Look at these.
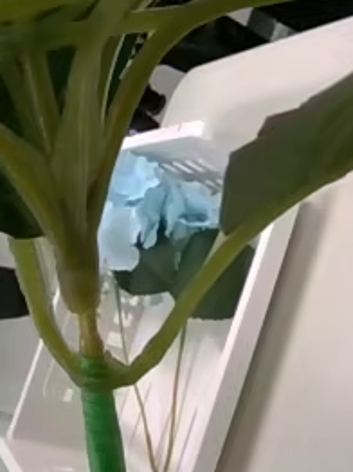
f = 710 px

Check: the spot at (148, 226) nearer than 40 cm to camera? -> No.
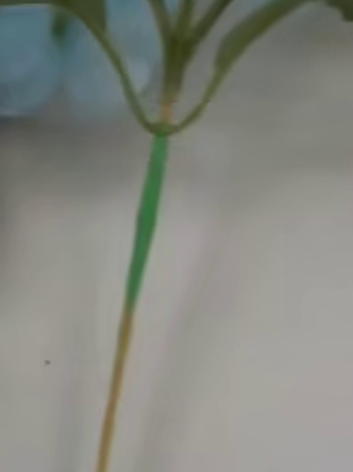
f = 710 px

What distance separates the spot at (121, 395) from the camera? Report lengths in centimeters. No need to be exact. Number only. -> 20
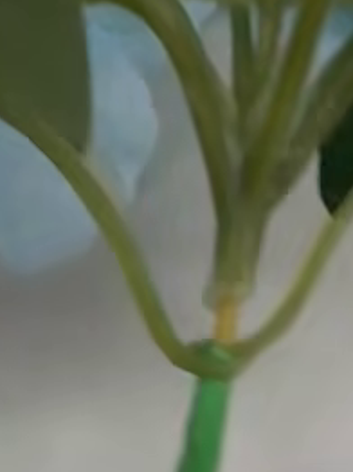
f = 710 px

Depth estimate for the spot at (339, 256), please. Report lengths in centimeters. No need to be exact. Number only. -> 11
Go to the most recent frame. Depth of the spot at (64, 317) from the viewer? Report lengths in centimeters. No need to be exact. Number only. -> 11
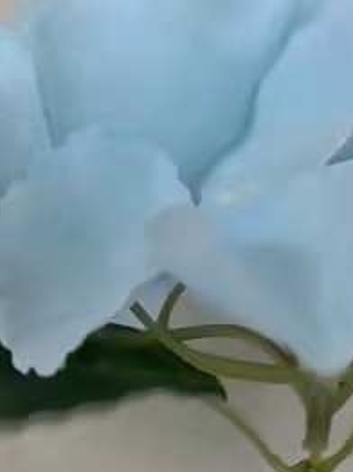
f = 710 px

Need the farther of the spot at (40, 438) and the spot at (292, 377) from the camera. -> spot at (40, 438)
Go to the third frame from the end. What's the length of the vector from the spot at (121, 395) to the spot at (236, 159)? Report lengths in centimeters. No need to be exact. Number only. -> 7
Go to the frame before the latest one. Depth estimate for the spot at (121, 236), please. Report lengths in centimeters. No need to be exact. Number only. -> 11
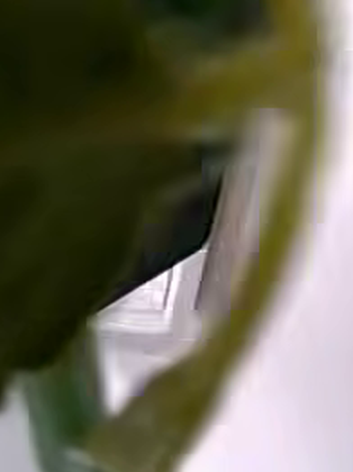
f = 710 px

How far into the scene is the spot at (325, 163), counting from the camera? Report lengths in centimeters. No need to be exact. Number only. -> 50
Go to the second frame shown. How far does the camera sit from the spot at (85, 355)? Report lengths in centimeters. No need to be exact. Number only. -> 20
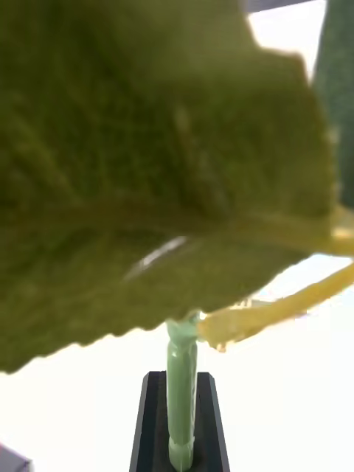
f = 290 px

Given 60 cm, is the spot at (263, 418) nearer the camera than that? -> Yes.
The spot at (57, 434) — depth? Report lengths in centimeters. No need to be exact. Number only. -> 48
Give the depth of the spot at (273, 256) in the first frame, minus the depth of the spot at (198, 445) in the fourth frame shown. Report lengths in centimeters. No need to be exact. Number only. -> 41
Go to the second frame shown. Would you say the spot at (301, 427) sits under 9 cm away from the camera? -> No.
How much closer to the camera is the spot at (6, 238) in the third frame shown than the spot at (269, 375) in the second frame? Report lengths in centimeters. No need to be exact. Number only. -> 9
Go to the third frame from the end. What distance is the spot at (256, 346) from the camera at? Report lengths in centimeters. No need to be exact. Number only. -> 18
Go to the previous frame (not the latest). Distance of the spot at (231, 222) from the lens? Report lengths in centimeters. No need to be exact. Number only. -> 59
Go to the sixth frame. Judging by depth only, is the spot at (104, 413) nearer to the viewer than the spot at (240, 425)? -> No.
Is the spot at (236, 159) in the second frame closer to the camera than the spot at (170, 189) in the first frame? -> Yes.
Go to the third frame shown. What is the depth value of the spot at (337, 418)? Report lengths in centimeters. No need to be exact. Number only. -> 11
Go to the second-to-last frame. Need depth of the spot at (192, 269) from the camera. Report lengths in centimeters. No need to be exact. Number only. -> 58
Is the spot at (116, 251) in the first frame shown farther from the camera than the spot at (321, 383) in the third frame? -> Yes.
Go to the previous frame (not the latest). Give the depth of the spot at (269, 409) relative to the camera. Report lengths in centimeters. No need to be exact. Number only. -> 51
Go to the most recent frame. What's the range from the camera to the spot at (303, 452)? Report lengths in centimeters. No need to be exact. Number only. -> 34
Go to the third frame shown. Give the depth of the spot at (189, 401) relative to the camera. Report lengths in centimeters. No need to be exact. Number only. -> 11
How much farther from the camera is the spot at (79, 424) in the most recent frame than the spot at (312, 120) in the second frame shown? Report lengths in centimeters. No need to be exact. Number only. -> 27
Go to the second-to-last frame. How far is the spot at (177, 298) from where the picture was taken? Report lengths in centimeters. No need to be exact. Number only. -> 58
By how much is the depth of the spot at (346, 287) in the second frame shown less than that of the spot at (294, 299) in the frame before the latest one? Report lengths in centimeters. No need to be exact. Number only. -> 32
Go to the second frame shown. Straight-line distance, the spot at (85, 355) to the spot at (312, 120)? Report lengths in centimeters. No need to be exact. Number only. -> 9
